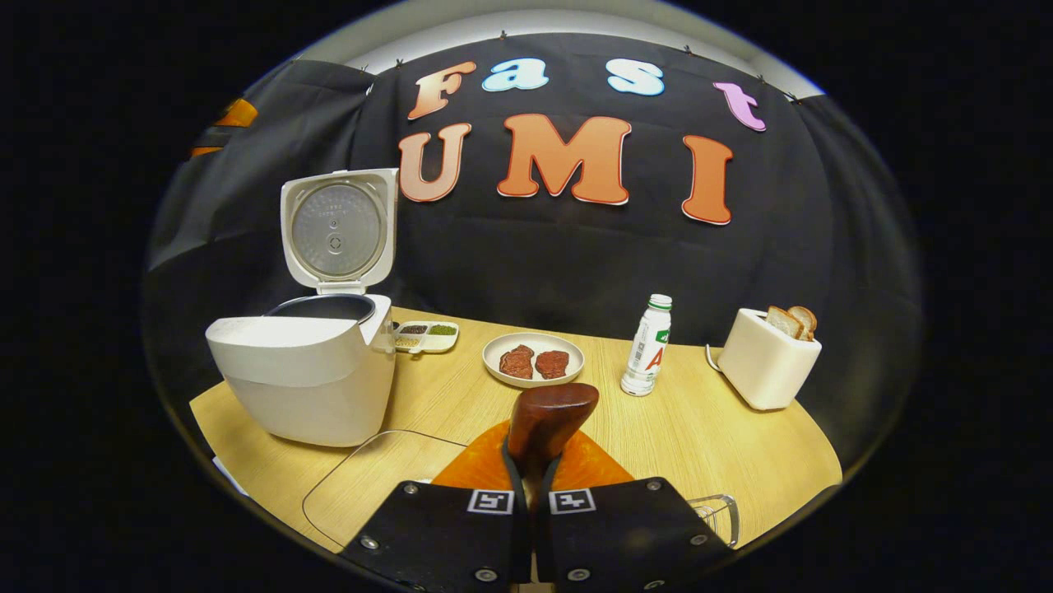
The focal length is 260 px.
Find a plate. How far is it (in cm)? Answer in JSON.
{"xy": [543, 343], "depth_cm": 59.9}
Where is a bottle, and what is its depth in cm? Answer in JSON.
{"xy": [652, 332], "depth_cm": 37.7}
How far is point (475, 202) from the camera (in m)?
0.743
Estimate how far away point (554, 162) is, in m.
0.652
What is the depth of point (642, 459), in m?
0.254
